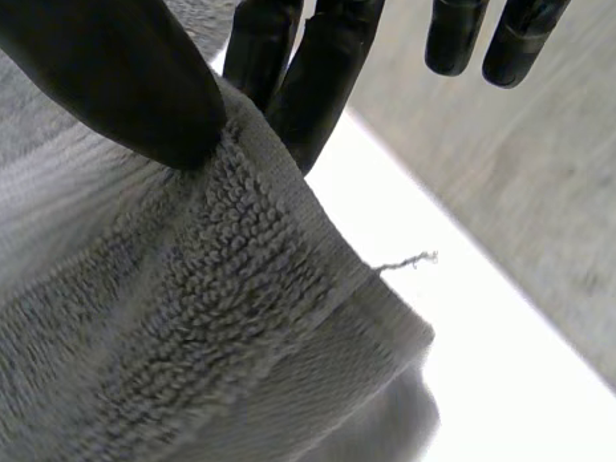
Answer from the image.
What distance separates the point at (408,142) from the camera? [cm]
Maybe 80.5 cm.

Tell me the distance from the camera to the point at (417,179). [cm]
79.5 cm or so.

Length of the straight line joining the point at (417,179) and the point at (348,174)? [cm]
About 17.7 cm.

